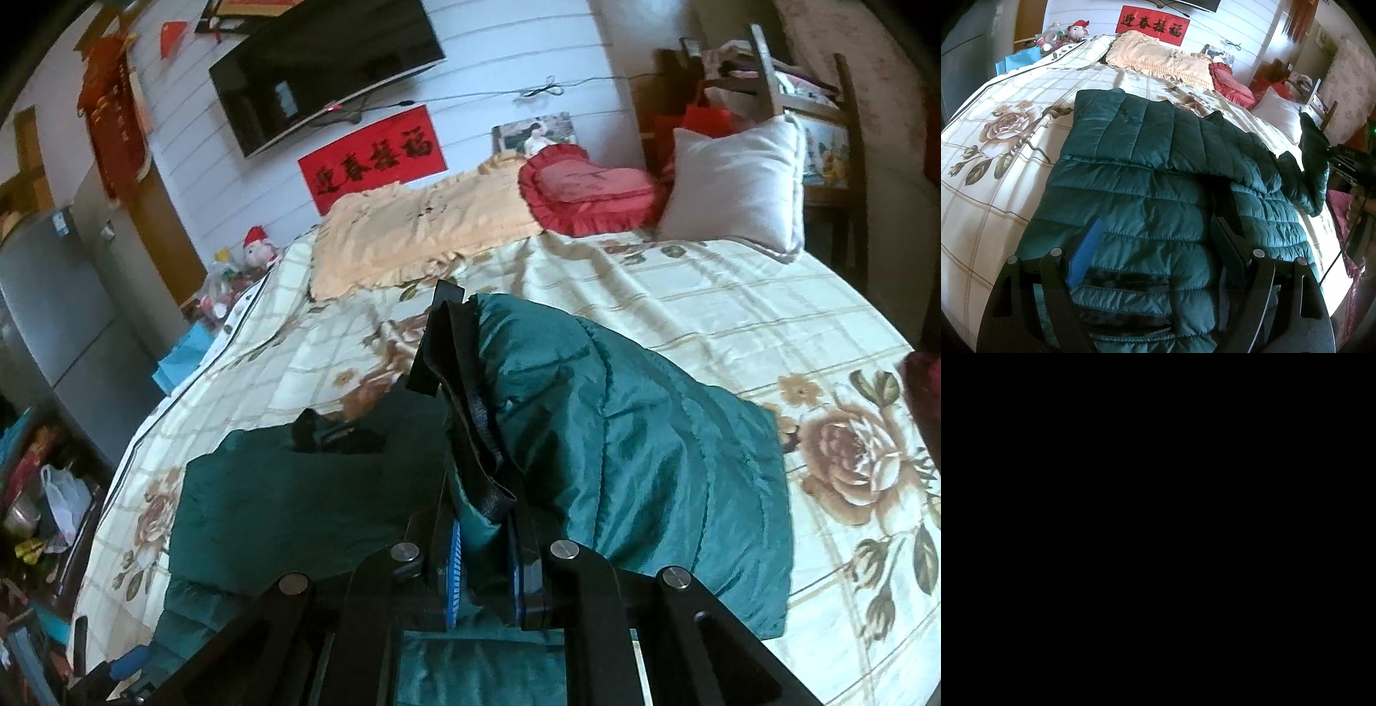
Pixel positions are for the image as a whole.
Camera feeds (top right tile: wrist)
1. Depth estimate for point <1169, 137>, please. Use meters. Round it.
0.23m.
2. I'd like to know which is nearer the camera: point <1201, 168> or point <1087, 196>.
Point <1087, 196>.
3. The green puffer jacket at <1147, 174> — depth in meters? Round it.
0.21m.
4. What's the depth to point <1122, 100> in meters? Round it.
0.27m.
5. Is it the case that point <1277, 178> is closer to the camera than point <1035, 177>? Write 1 for yes and 0 for no.
0
6. From point <1035, 177>, how far is the green puffer jacket at <1147, 174> in meters? Round it.
0.16m.
